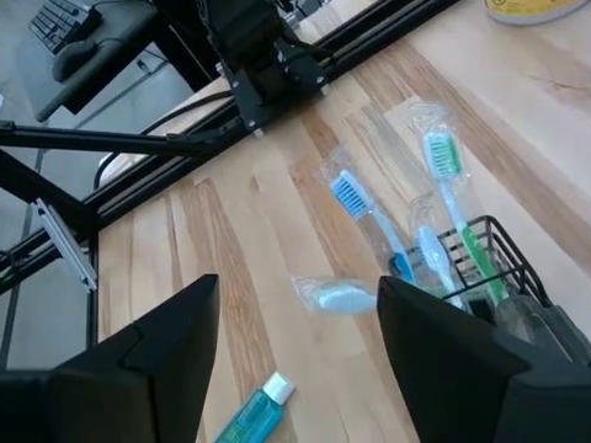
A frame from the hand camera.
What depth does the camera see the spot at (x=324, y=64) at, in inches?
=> Roughly 21.9 inches.
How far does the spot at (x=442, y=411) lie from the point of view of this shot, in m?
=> About 0.077 meters.
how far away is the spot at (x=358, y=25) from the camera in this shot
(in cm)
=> The spot at (x=358, y=25) sits about 56.6 centimeters away.
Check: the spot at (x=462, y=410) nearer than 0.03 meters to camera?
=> No
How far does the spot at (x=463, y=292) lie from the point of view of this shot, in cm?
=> About 25.1 centimeters.
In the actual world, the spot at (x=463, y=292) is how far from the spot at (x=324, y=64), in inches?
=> Around 16.0 inches.
